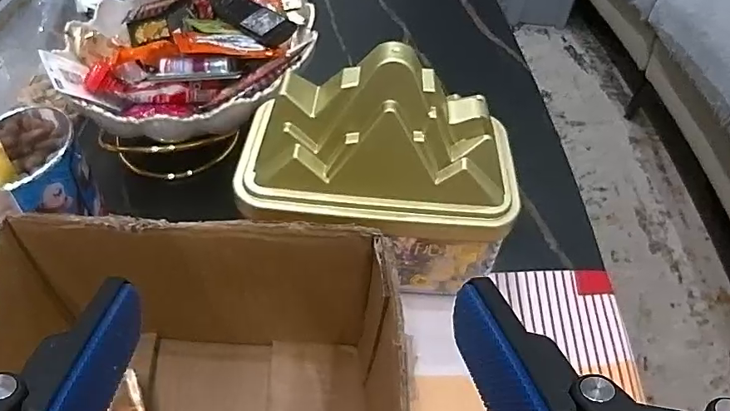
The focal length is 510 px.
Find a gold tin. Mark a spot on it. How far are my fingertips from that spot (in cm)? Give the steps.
Where the fingertips would meet: at (302, 282), depth ~ 12.9 cm
Gold tin: at (389, 152), depth ~ 33.5 cm
Forward = object depth - fingertip depth = 33.5 - 12.9 = 20.6 cm
Right of the fingertips ~ 5.9 cm
Down from the fingertips ~ -2.9 cm
Distance = sqrt(forward**2 + right**2 + down**2) = sqrt(20.6**2 + 5.9**2 + (-2.9)**2) = 21.6 cm
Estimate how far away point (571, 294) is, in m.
0.391
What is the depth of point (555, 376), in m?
0.078
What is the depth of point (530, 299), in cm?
39.2
